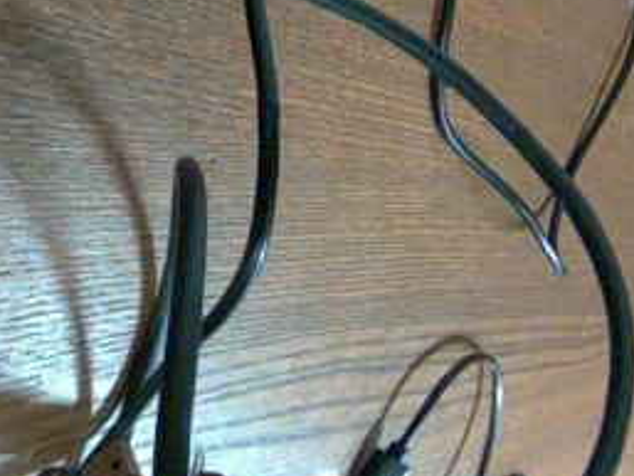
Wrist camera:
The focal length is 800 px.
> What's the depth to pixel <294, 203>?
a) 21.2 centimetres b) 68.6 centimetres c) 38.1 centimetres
a
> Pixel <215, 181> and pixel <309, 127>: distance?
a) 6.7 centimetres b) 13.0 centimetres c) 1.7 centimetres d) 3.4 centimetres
d
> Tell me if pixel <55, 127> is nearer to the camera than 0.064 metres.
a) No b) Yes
a
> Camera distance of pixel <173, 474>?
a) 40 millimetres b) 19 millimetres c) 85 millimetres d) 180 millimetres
c
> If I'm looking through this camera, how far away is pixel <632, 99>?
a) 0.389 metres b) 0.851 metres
a
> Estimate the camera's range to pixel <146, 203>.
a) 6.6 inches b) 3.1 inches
a
